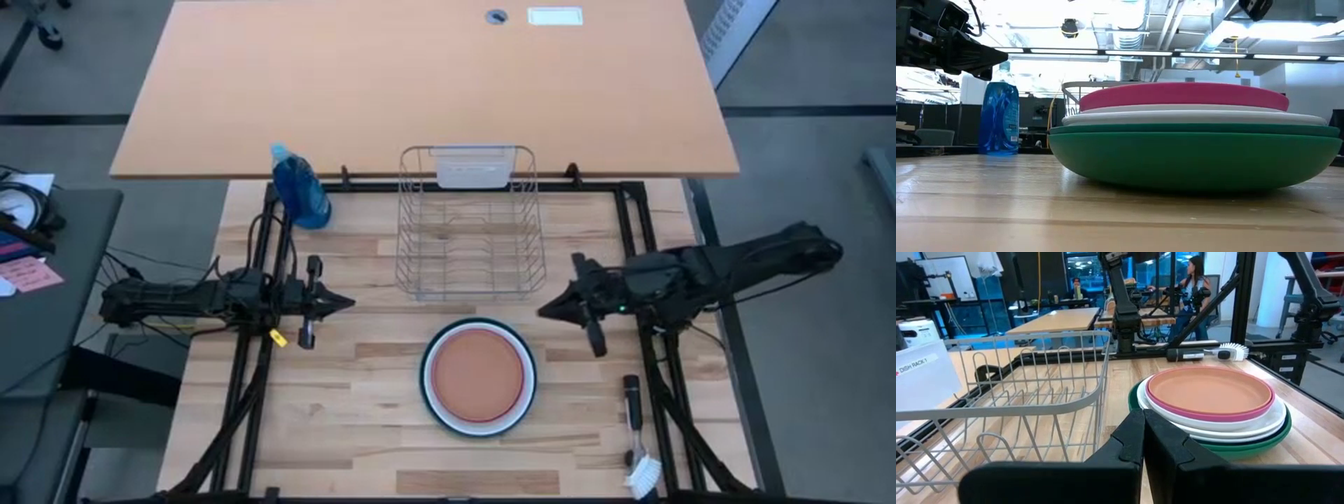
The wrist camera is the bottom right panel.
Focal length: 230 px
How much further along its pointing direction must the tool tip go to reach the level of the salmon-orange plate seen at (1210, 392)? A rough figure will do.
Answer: I'd say 26 centimeters.
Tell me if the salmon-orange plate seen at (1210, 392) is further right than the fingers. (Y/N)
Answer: Y
